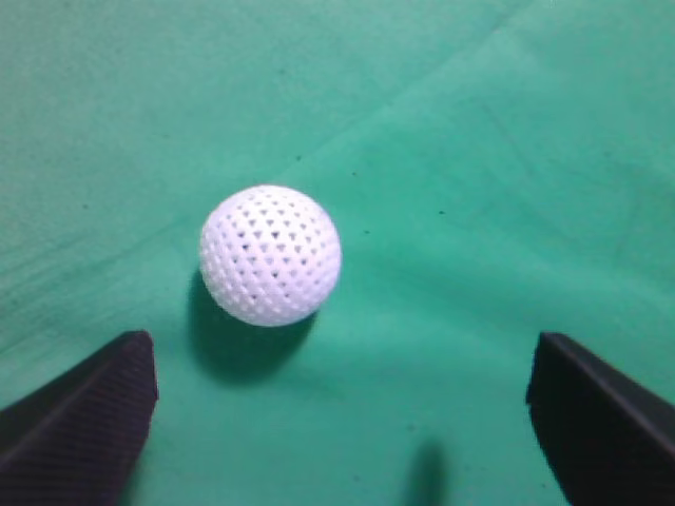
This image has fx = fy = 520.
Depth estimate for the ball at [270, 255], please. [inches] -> about 5.1 in
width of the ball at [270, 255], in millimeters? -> about 38 mm
